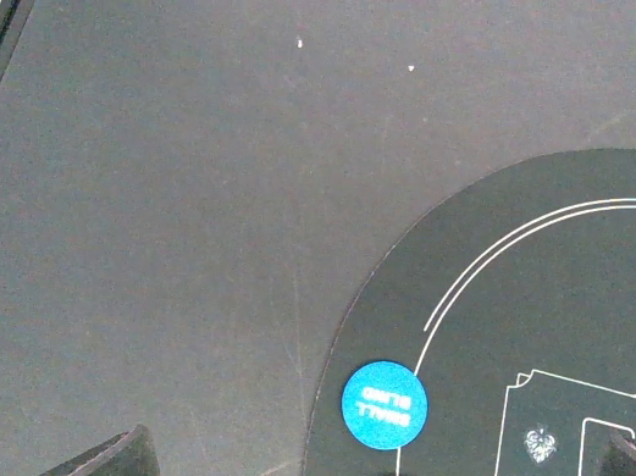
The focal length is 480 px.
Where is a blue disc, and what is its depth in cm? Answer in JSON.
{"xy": [382, 402], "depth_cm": 26.9}
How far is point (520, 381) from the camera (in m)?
0.288
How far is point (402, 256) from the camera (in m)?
0.305
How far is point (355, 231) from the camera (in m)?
0.308
